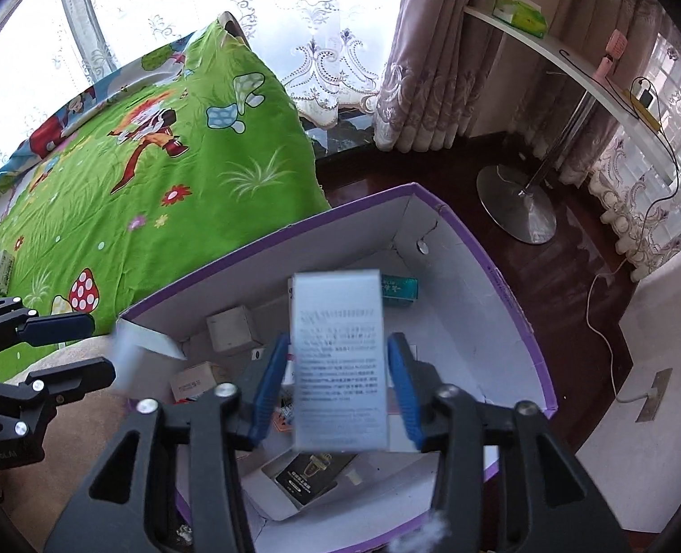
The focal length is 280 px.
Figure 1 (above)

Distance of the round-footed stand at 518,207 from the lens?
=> 96.8cm
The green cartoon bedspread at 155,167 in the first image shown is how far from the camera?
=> 25.8cm
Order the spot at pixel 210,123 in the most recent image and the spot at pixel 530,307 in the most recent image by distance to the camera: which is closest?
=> the spot at pixel 210,123 in the most recent image
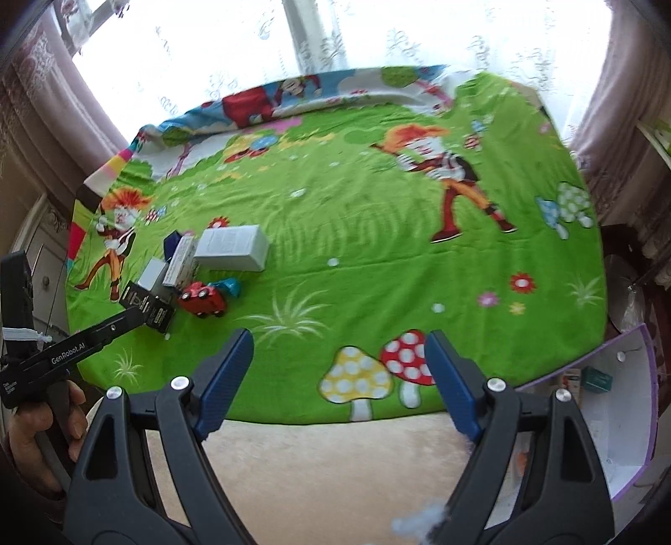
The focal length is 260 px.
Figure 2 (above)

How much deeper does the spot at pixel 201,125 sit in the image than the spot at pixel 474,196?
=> 20.0cm
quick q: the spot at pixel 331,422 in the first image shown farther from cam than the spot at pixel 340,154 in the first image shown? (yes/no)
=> no
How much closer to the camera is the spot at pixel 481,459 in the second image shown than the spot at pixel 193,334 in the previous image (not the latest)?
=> 23.2cm
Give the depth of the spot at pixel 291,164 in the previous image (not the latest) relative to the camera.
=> 23.5cm
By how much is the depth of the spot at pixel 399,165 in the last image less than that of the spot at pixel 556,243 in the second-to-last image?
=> 60.6cm
